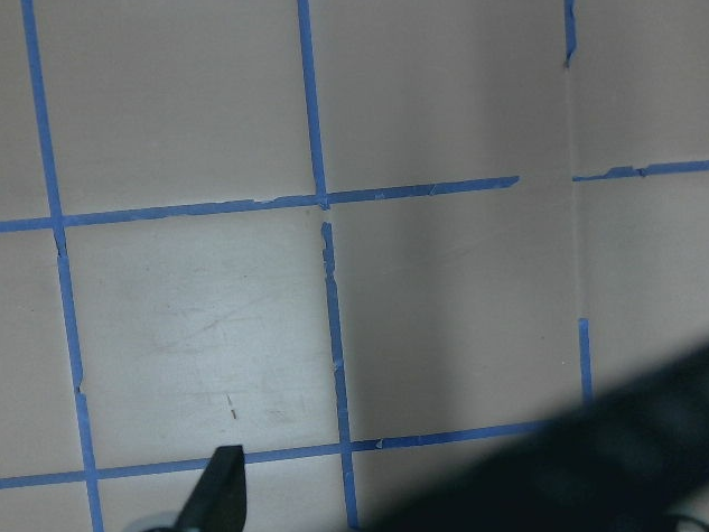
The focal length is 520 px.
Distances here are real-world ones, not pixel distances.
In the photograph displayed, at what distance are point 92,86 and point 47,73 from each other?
4.1 cm

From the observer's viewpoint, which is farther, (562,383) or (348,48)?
(562,383)

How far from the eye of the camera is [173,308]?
1.594ft

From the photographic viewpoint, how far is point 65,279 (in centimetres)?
47.9

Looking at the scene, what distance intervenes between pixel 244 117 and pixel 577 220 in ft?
1.077

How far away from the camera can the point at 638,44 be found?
48.7cm

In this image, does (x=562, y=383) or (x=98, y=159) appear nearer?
(x=98, y=159)

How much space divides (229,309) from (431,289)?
0.193m

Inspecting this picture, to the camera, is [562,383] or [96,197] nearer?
[96,197]

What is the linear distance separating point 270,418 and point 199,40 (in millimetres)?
354

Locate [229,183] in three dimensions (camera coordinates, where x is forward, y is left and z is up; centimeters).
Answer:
(47.9, 11.5, 7.6)

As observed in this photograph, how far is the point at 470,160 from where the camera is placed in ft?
1.602

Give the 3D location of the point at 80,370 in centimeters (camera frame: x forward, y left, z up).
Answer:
(48.6, 25.6, -9.7)

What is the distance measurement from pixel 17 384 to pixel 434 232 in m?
0.414

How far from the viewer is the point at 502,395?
50.7 centimetres

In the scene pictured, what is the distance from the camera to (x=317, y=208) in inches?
19.09

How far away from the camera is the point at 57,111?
46.8cm

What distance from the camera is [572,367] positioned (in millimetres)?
509

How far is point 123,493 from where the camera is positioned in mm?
497

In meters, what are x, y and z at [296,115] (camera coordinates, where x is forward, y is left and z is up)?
(0.478, 0.053, 0.138)

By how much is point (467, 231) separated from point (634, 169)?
172 millimetres
